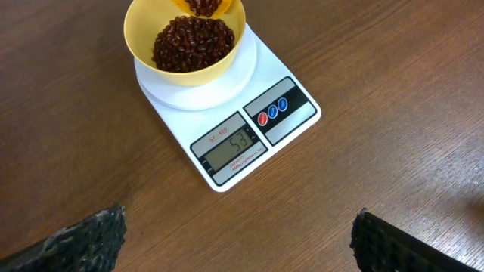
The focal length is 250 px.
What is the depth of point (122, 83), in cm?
31.9
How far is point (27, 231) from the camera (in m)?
0.27
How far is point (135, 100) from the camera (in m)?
0.31
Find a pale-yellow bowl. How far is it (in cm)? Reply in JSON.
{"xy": [150, 13], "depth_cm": 26.6}
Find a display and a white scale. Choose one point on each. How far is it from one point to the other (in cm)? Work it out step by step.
Display: pixel (237, 143), depth ≈ 27.1 cm
White scale: pixel (234, 118), depth ≈ 27.6 cm
Gap across the image ≈ 2.8 cm
Depth gap = 27.6 - 27.1 = 0.5 cm
Total distance = √(gap across the image² + depth gap²) = √(2.8² + 0.5²) = 2.8 cm
